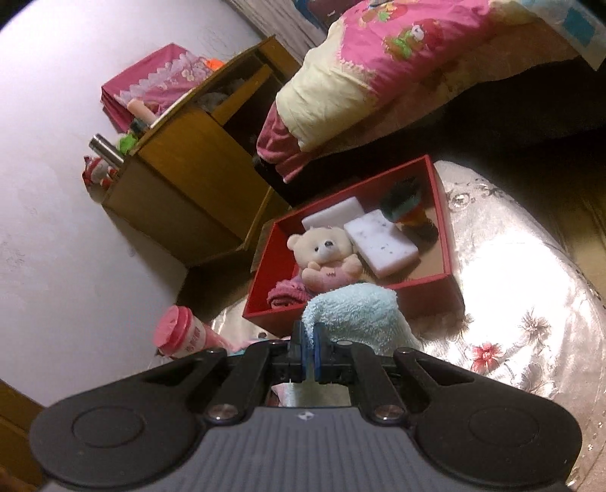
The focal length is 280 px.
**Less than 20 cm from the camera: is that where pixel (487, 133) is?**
No

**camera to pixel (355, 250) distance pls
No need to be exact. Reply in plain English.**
39 cm or so.

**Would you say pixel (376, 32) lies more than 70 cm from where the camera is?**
No

